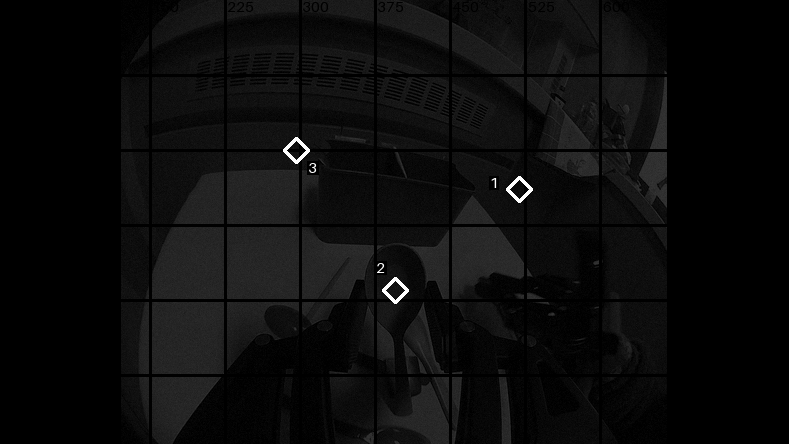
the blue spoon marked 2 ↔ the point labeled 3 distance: 0.312 meters.
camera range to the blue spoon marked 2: 0.118 meters.
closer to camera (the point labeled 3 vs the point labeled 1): The point labeled 3.
